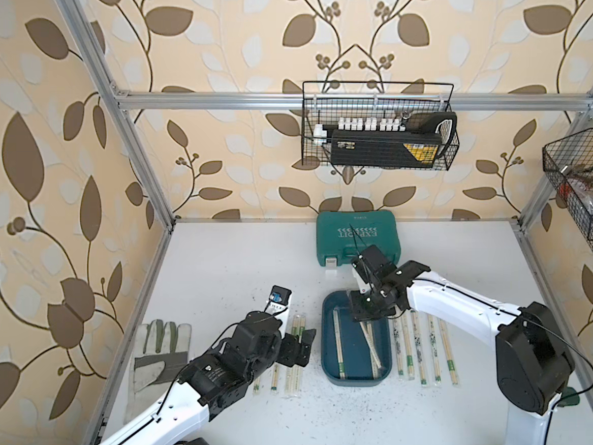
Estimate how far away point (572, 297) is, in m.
1.05
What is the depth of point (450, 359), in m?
0.93
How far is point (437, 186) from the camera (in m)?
1.16
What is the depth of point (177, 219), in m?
1.27
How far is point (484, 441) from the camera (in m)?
0.81
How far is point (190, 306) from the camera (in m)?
1.02
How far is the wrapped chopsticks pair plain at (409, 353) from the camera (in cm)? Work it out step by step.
Edges: (409, 327), (409, 379)
Real span: about 13.2 cm
Span in the image = 379 - 327 = 52 px
Focal length: about 370 px
Distance from the camera = focal length * real span / span in the image = 370 * 13.2 / 52 = 93.9 cm
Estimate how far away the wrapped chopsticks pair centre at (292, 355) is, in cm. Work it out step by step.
Edges: (291, 396), (294, 314)
Real span: about 21.0 cm
Span in the image = sqrt((294 - 291)^2 + (396 - 314)^2) = 82 px
Distance from the camera = focal length * real span / span in the image = 370 * 21.0 / 82 = 94.8 cm
